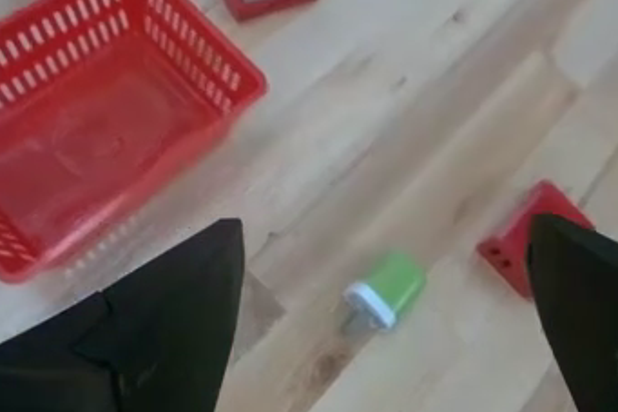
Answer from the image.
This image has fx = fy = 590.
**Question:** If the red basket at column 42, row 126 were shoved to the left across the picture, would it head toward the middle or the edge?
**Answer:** the edge

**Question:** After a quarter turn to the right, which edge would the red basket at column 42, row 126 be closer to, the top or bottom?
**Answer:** top

